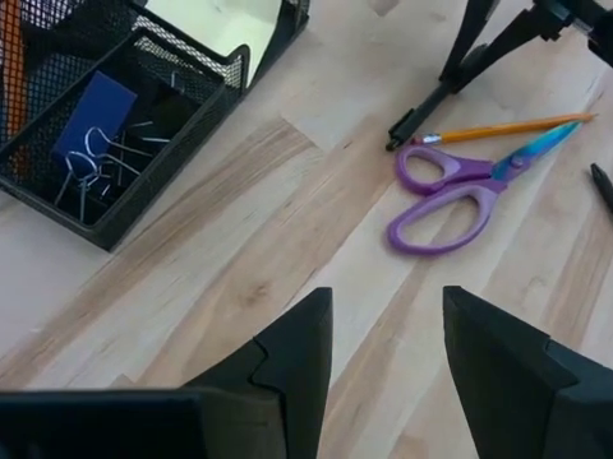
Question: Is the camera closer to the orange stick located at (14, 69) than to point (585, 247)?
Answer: Yes.

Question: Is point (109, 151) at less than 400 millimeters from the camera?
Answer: Yes.

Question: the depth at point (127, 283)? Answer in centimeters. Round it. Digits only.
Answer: 22

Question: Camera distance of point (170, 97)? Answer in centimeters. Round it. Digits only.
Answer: 22

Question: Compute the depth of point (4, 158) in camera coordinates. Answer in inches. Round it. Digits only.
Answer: 8

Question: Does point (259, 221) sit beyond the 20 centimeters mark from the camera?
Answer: Yes.

